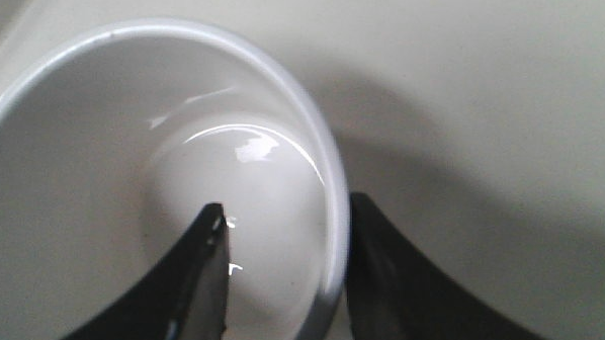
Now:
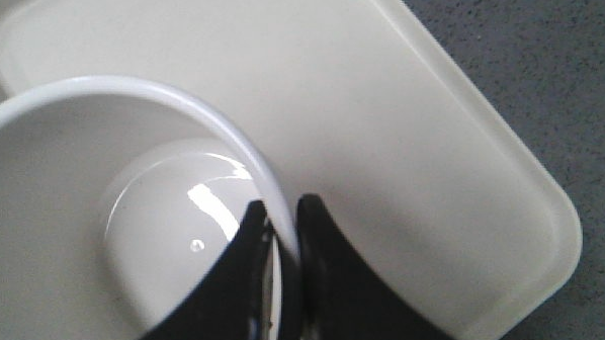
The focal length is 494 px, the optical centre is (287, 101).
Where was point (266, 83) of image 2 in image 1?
[283, 62]
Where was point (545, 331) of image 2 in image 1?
out of view
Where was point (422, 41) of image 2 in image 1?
out of view
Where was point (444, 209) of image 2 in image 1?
out of view
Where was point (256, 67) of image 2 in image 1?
[262, 47]
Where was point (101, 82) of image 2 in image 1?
moved
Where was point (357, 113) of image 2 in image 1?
[424, 51]
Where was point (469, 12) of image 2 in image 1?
out of view
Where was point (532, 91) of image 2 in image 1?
out of view
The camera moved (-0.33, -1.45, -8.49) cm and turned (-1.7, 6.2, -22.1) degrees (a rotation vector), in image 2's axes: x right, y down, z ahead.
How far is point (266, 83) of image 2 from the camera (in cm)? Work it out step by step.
Match in image 1: (283, 62)
Lens distortion: small
With the camera's turn undone = (283, 62) rotated by (1.7, -6.2, 22.1) degrees = (248, 38)
Shift in y = 38 − 83 = -45 px
Pixels from centre = 38 − 101 = -63 px
Depth = (focal length × move down − pixels from centre × move ahead) ÷ shift = (494 × (-1.45) − (-63) × (-8.49)) ÷ (-45) = (-716.3 − 534.87) ÷ (-45) = -1251.17 ÷ (-45) = 27.8 cm
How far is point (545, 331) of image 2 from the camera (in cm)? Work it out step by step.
Match in image 1: out of view, so can't triangulate
Depth ≈ 25.1 cm
